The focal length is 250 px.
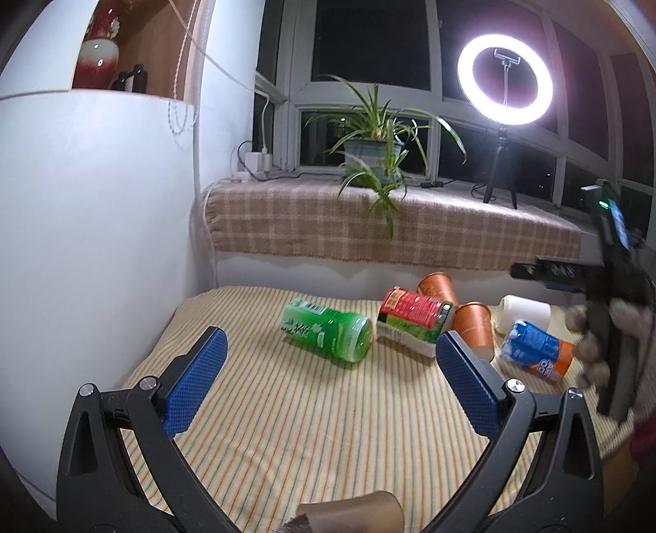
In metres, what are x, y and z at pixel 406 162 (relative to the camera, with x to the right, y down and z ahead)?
(0.370, -0.463, 1.112)

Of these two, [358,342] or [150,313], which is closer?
[358,342]

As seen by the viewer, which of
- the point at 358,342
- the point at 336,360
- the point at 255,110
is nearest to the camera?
the point at 358,342

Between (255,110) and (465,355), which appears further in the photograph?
(255,110)

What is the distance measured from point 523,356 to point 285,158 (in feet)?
3.722

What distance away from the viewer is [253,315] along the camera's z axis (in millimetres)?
403

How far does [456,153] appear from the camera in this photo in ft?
3.461

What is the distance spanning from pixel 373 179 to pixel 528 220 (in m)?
0.362

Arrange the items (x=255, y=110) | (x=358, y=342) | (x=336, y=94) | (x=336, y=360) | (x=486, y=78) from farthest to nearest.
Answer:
(x=336, y=94) > (x=255, y=110) > (x=486, y=78) > (x=336, y=360) > (x=358, y=342)

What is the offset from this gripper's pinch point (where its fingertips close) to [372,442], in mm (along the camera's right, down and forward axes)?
(45, 152, 75)

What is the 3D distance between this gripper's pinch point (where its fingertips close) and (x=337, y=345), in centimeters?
18.3

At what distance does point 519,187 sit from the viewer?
3.497 ft

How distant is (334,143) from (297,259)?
838mm

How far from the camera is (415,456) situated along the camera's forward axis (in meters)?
0.184

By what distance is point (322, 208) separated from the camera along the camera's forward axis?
45.9 centimetres

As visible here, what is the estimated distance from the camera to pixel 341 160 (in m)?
1.153

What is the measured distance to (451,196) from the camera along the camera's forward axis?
1.746 feet

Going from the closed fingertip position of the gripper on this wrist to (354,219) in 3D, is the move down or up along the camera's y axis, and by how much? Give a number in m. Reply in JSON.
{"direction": "up", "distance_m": 0.108}

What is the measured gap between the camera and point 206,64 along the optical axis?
0.373m

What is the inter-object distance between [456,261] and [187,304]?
0.537m

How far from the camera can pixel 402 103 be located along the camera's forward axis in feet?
3.165

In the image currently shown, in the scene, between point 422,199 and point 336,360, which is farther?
point 422,199

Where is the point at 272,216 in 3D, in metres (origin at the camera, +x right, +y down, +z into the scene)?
(-0.108, -0.082, 0.474)

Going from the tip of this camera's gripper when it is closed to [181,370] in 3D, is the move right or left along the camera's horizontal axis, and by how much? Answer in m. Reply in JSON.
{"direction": "left", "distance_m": 0.052}

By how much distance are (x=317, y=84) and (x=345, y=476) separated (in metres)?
1.291

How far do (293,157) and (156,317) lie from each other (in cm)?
94.7

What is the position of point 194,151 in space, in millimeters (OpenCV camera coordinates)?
(-279, -225, 437)
